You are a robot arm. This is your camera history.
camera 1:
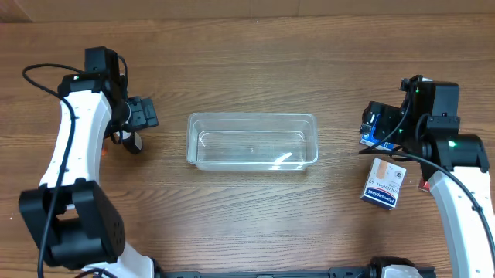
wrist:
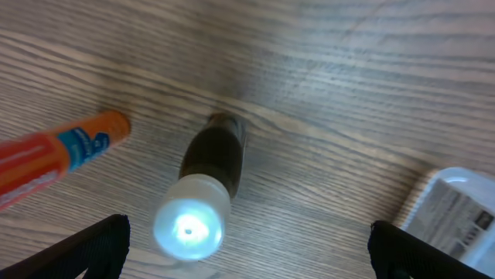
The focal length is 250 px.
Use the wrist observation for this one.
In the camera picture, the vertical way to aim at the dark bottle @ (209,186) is up.
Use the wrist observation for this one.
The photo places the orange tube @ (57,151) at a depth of 12.9 centimeters.
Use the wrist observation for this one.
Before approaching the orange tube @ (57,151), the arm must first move 9.9 centimeters to the left and 1.0 centimeters up.
